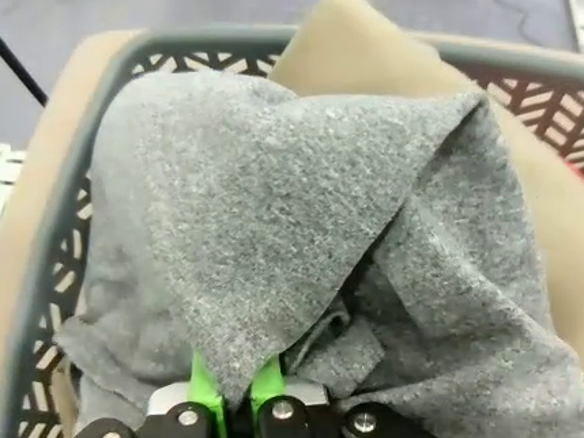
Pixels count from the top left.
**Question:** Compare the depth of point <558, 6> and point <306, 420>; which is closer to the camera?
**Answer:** Point <306, 420> is closer to the camera.

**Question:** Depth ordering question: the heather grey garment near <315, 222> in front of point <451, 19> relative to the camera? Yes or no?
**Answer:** Yes.

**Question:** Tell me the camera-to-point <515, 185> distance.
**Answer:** The depth is 0.099 m.

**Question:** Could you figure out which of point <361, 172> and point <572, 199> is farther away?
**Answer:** Point <572, 199>, by depth.

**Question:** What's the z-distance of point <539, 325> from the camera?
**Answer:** The depth is 0.100 m.

